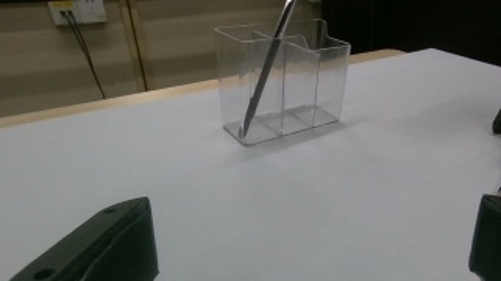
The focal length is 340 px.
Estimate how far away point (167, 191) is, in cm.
27.8
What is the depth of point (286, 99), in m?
0.332
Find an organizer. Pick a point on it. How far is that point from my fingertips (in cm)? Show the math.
Where the fingertips would meet: pixel (308, 209), depth ≈ 11.4 cm
Organizer: pixel (300, 100), depth ≈ 34.4 cm
Forward = object depth - fingertip depth = 34.4 - 11.4 = 23.0 cm
Right of the fingertips ≈ 1.1 cm
Down from the fingertips ≈ -9.5 cm
Distance = √(forward² + right² + down²) = √(23.0² + 1.1² + (-9.5)²) = 24.9 cm
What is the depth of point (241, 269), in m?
0.213
